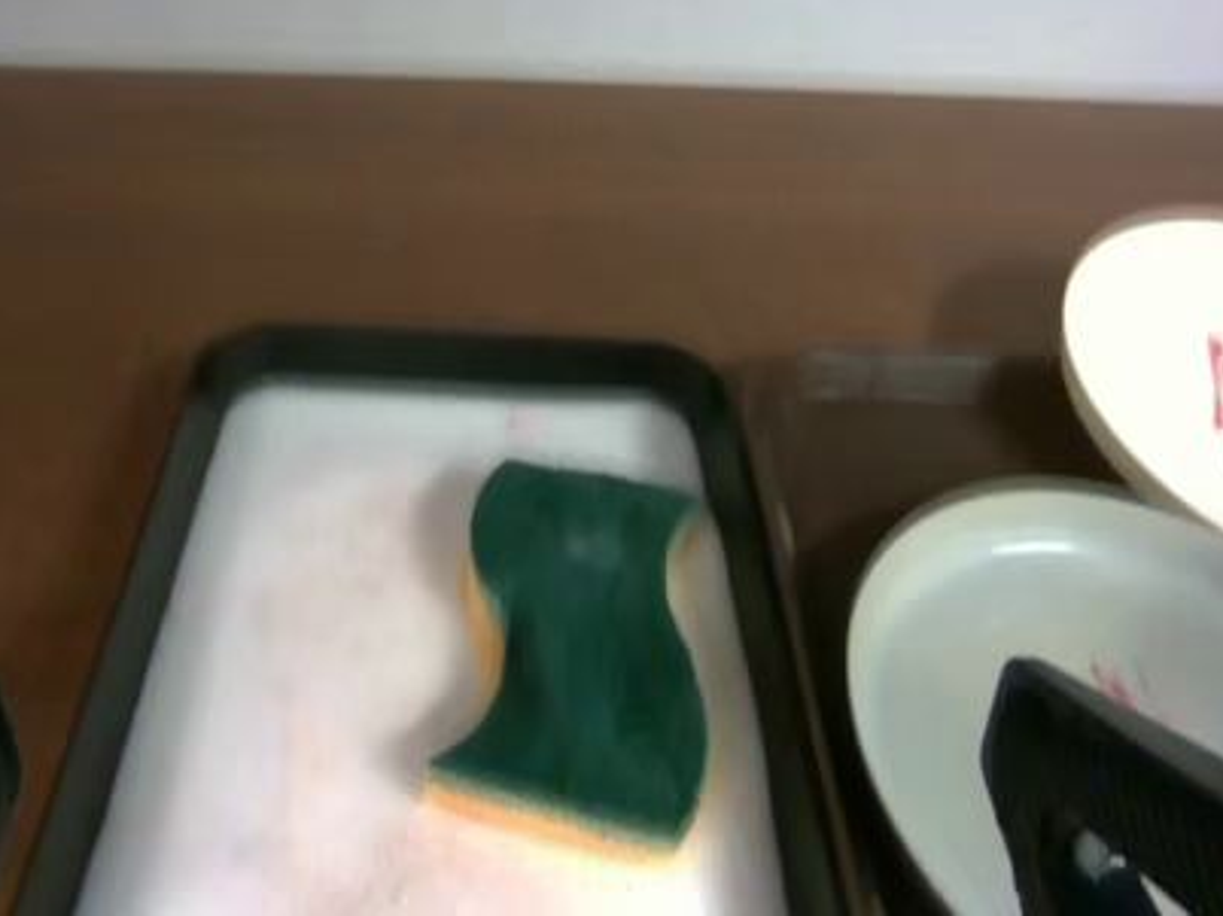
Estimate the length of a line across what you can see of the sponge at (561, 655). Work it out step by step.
True size: about 6.3 cm
Edge pixels: (482, 642), (695, 679)
Size in the image = sqrt((695 - 482)^2 + (679 - 642)^2) = 216 px
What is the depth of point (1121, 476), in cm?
38.5
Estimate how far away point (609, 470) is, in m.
0.360
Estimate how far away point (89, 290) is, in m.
0.439
